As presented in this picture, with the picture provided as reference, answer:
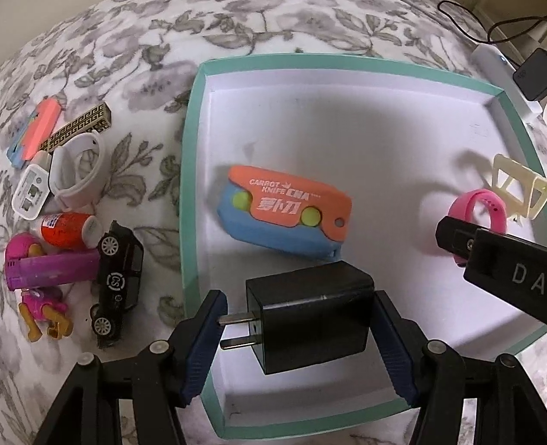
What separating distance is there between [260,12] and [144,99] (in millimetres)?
159

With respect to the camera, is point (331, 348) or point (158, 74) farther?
point (158, 74)

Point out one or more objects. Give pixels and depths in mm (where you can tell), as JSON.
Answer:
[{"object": "pink watch", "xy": [476, 213]}, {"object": "teal tray", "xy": [191, 198], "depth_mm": 140}, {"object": "purple lighter", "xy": [52, 269]}]

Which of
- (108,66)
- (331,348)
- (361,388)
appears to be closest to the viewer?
(331,348)

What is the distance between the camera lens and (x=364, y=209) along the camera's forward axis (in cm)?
16.0

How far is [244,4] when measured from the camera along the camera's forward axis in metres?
0.229

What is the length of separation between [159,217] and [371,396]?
17.2 cm

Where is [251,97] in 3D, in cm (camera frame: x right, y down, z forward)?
(-1.8, -9.3, 18.3)

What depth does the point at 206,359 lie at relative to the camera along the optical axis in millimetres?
84

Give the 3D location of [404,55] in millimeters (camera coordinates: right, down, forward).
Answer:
(132, -176, 211)

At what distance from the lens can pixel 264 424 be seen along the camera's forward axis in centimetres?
11.1

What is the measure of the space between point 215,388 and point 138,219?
0.374ft

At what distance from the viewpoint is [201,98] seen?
0.164m

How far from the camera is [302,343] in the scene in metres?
0.099

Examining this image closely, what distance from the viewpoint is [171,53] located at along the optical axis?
7.93 inches

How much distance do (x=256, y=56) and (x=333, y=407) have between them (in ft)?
0.764

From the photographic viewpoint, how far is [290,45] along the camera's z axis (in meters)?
0.203
